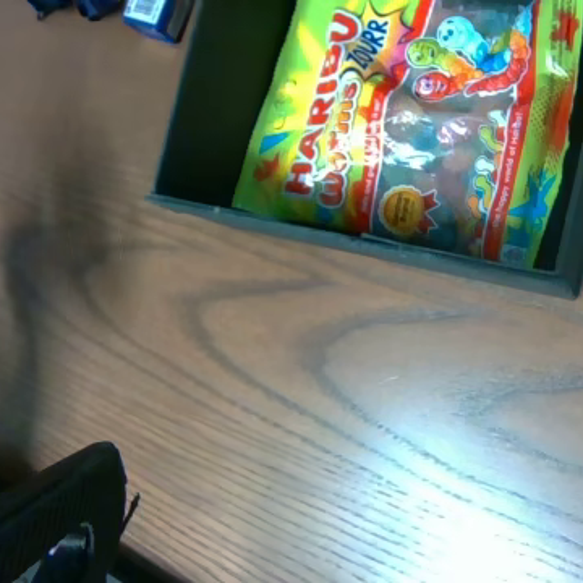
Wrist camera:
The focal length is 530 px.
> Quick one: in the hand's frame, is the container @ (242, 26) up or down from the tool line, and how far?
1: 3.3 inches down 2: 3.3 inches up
2
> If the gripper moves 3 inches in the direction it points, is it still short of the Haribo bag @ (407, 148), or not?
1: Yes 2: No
1
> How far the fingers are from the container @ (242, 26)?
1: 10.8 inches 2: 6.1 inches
1
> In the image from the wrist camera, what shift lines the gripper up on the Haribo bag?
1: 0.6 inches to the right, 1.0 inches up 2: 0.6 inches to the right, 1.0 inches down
1
